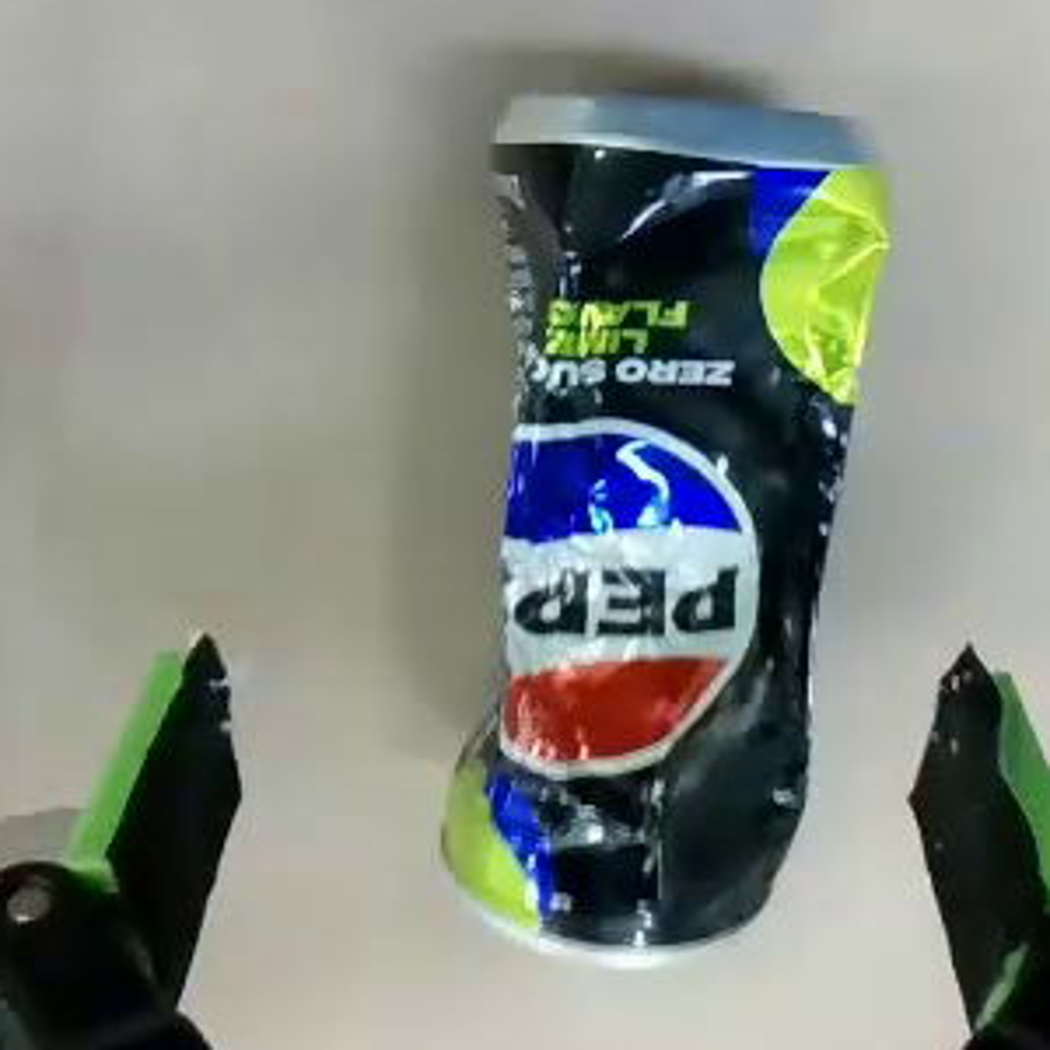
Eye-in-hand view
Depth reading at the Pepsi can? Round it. 15 centimetres
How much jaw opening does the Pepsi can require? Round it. 4 centimetres
